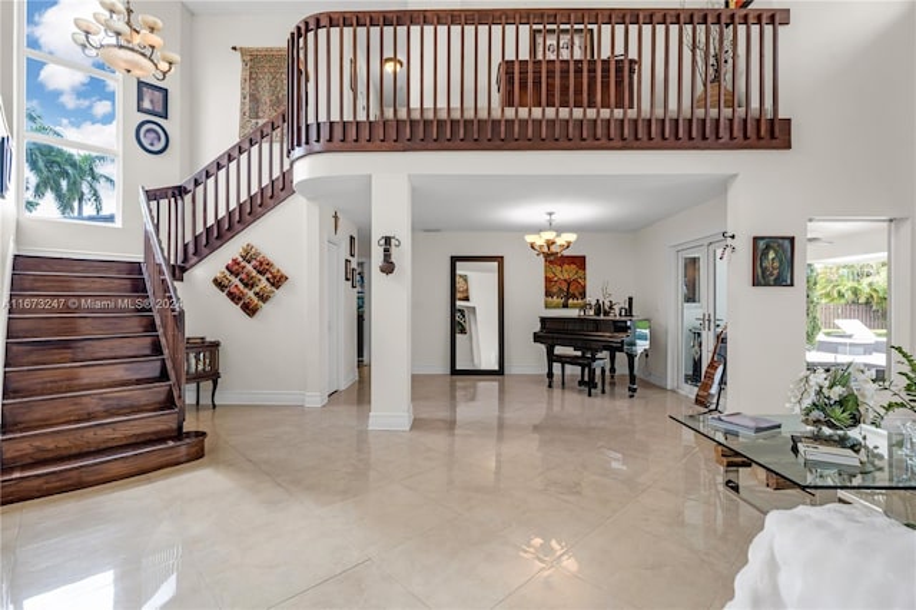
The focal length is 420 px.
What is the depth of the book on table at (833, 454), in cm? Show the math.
Opposite edges: (798, 451), (861, 459)
Real size ≈ 26.3 cm
Size in pixels = √((861 − 798)² + (459 − 451)²) = 64 px
Distance from the camera = focal length × real size / size in pixels = 420 × 26.3 / 64 = 172.6 cm
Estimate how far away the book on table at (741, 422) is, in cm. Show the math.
Opposite edges: (709, 418), (781, 428)
Real size ≈ 37.7 cm
Size in pixels = √((781 − 709)² + (428 − 418)²) = 73 px
Distance from the camera = focal length × real size / size in pixels = 420 × 37.7 / 73 = 216.9 cm
